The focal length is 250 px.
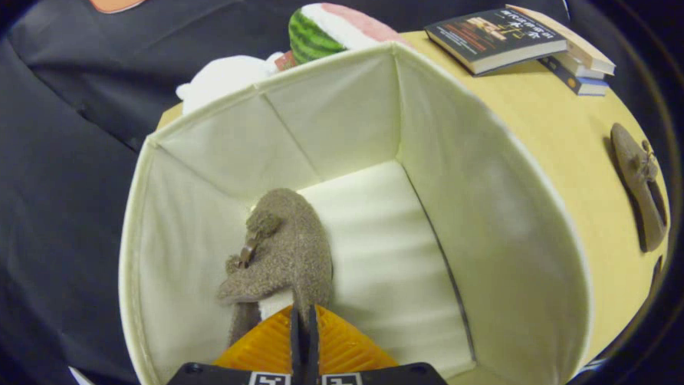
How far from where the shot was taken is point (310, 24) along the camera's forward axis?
9.88 inches

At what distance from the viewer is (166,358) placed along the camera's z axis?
74mm

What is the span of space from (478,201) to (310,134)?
136mm

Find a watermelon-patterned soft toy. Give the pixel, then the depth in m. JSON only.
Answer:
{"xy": [327, 29], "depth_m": 0.238}

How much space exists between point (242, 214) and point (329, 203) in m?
0.093

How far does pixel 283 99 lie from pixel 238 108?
0.105 feet

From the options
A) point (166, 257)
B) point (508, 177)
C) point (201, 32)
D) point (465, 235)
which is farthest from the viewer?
point (201, 32)

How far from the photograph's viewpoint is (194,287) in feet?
0.434

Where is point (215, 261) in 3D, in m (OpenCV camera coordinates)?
(-0.098, 0.063, 0.169)

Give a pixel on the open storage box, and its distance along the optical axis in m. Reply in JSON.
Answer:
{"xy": [507, 225], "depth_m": 0.096}

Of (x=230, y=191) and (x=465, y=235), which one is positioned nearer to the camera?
(x=465, y=235)

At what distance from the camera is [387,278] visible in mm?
211

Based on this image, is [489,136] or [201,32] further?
[201,32]

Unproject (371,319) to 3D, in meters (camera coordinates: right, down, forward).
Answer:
(0.030, 0.130, 0.194)

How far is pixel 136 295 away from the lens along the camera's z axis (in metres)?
0.082

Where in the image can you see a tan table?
(553, 125)

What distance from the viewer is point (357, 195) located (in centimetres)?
25.6

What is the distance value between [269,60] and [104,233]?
0.729 metres

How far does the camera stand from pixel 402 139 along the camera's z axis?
221 millimetres

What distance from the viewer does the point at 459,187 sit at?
0.460 feet
